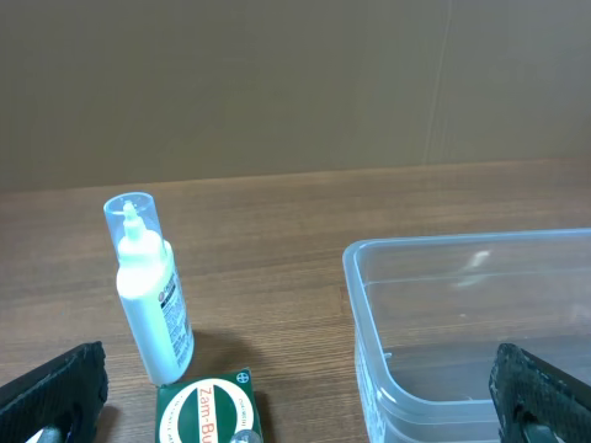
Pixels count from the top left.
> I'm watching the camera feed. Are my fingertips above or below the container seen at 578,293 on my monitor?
In the picture, the fingertips are below the container seen at 578,293.
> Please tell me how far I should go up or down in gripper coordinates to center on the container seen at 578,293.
You'd move 11.0 cm down.
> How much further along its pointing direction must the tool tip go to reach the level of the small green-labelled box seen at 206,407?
Something like 9.8 cm.
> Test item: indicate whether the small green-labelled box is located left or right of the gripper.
Confirmed: left.
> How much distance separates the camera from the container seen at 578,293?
30.3 cm, roughly.
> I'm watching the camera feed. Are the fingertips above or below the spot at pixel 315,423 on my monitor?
In the photo, the fingertips are above the spot at pixel 315,423.
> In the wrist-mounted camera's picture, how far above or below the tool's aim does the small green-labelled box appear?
Nudge it 13.7 cm down.
